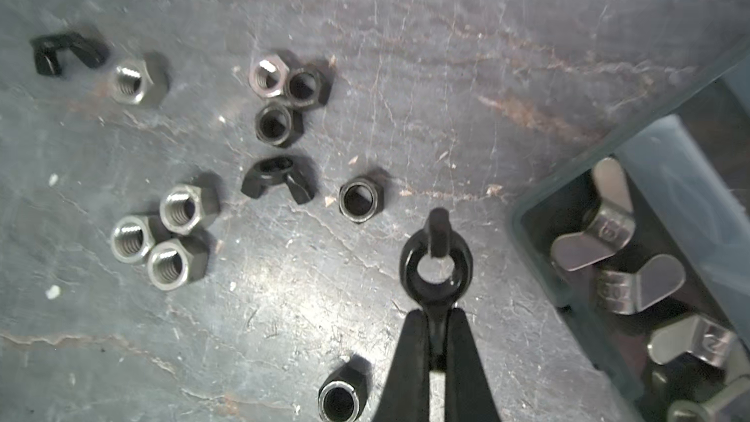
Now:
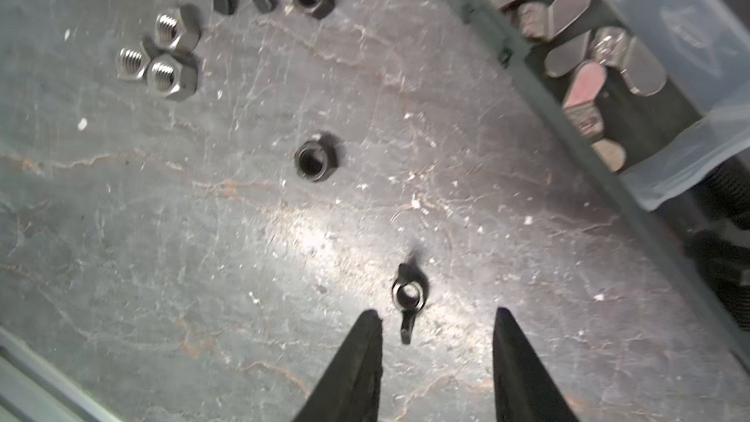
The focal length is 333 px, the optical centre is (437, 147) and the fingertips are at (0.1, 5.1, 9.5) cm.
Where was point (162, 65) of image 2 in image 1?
[170, 250]
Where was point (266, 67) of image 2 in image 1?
[294, 263]
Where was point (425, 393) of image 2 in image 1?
out of view
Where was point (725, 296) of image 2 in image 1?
out of view
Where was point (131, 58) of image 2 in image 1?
[132, 233]
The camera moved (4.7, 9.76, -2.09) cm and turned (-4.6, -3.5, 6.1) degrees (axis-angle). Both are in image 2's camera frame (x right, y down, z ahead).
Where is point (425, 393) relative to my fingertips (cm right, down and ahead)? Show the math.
Same point in image 1: out of view, so can't triangulate
Depth by eye ~ 19.3 cm
Right of the camera ~ -0.7 cm
Down from the camera ~ 13.3 cm
Offset = (right, down, depth) - fingertips = (-0.7, 13.3, 19.3) - (0.1, 5.1, 9.5) = (-0.8, 8.2, 9.8) cm
Between the fingers? no
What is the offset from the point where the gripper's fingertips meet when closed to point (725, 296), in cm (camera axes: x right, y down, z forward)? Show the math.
Same point in image 1: out of view, so can't triangulate
Depth by eye ~ 16.0 cm
Right of the camera ~ 13.9 cm
Down from the camera ~ 6.7 cm
Offset = (right, down, depth) - fingertips = (13.9, 6.7, 16.0) - (0.1, 5.1, 9.5) = (13.8, 1.6, 6.5) cm
Between the fingers? no
